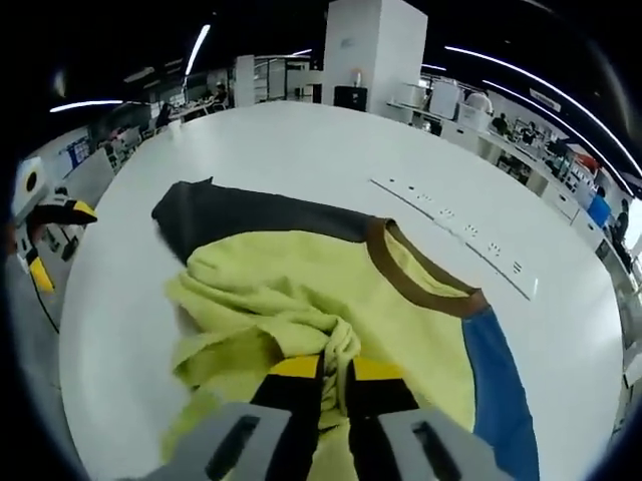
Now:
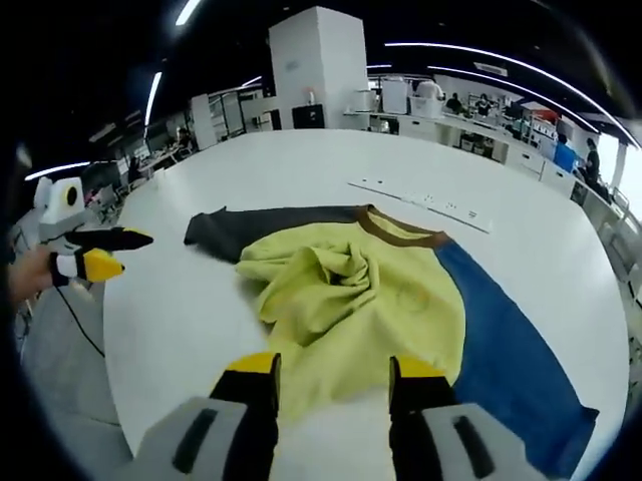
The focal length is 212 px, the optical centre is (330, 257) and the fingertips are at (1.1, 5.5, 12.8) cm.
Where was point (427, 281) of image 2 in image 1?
[436, 381]
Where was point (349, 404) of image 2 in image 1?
out of view
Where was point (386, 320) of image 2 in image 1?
[344, 461]
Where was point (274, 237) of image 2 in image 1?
[241, 243]
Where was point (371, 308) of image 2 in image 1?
[329, 443]
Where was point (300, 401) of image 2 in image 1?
out of view
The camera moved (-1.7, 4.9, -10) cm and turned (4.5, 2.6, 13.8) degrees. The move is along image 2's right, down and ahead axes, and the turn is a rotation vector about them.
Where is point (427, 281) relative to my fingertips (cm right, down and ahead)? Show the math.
Same point in image 1: (436, 381)
Lens distortion: too large to triangulate
Depth ~ 21.0 cm
Right of the camera ~ 10.4 cm
Down from the camera ~ 2.5 cm
Offset = (right, down, depth) - fingertips = (10.4, 2.5, 21.0) - (1.1, 5.5, 12.8) = (9.3, -3.0, 8.2) cm
Between the fingers? no
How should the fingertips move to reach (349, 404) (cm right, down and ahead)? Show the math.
Same point in image 1: out of view, so can't triangulate
Depth ~ 13.6 cm
Right of the camera ~ 1.5 cm
Down from the camera ~ 11.5 cm
Offset = (right, down, depth) - fingertips = (1.5, 11.5, 13.6) - (1.1, 5.5, 12.8) = (0.4, 6.0, 0.8) cm
Between the fingers? no
